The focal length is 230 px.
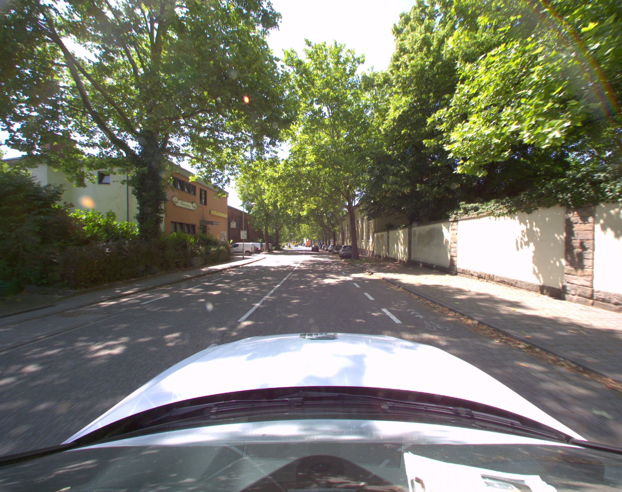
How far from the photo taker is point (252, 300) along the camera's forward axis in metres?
6.46

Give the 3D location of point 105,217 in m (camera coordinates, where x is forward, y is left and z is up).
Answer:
(13.38, 12.08, 1.56)

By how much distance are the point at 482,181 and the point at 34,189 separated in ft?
78.0

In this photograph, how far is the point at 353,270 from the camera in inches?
556

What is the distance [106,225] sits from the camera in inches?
506

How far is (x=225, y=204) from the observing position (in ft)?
91.8

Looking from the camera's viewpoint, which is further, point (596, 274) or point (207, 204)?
point (207, 204)

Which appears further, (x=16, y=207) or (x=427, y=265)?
(x=427, y=265)

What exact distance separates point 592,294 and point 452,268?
5877 millimetres

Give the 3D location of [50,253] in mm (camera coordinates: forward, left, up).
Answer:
(7895, 8977, -302)

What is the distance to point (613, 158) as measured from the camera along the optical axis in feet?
16.0

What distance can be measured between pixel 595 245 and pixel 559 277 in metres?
1.18

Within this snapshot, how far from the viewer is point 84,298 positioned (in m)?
6.76

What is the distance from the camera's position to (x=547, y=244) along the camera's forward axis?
6.34 metres

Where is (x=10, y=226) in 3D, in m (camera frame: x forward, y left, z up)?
(7.89, 10.31, 0.62)

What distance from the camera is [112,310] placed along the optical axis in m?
5.66

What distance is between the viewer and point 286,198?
825 inches

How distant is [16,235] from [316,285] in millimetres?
10080

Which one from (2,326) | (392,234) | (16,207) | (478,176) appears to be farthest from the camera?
(392,234)

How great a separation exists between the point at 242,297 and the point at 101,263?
5.56 metres

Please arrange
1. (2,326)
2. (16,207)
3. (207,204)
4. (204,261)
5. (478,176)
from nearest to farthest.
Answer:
1. (2,326)
2. (478,176)
3. (16,207)
4. (204,261)
5. (207,204)

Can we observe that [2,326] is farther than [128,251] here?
No

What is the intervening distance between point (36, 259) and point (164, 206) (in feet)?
16.5
